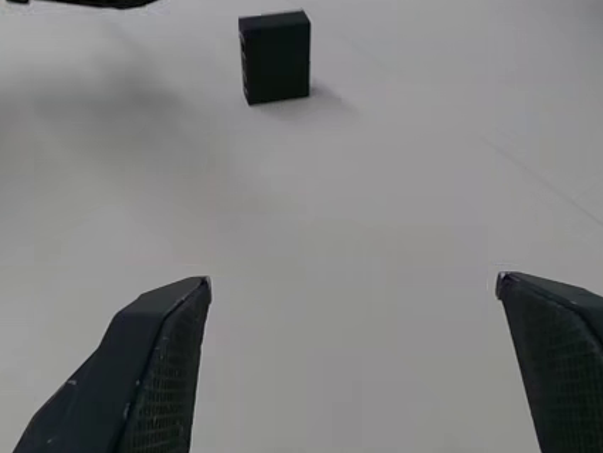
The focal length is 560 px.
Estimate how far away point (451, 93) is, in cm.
39.5
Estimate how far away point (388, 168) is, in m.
0.334
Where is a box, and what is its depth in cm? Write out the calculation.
Location: (274, 54)
Endpoints: (273, 13), (280, 101)
Apparent size = √((280 − 273)² + (101 − 13)²) = 88 px
Real size ≈ 5.7 cm
Distance from the camera = focal length × real size / apparent size = 560 × 5.7 / 88 = 36.3 cm
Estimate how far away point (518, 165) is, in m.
0.334
